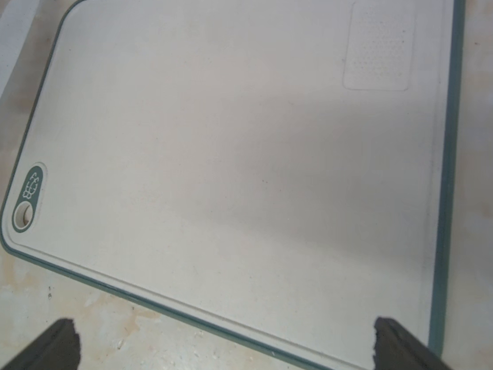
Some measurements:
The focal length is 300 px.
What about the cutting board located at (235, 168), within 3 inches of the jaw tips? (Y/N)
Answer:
N.
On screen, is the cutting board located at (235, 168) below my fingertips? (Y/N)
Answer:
N.
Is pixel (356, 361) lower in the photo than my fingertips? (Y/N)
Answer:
Y.
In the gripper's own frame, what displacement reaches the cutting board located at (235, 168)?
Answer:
0.1 inches to the right, then 1.4 inches down, then 5.7 inches forward.
